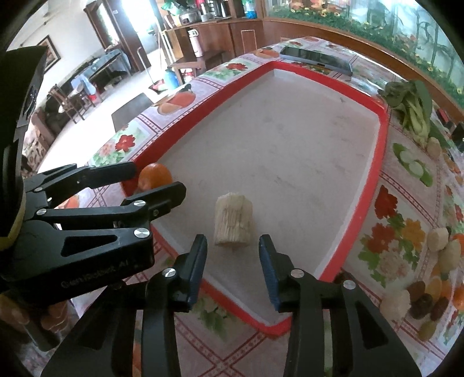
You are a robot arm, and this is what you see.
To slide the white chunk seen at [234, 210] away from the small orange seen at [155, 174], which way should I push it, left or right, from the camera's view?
right
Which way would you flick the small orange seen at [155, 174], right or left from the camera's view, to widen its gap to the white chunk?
left
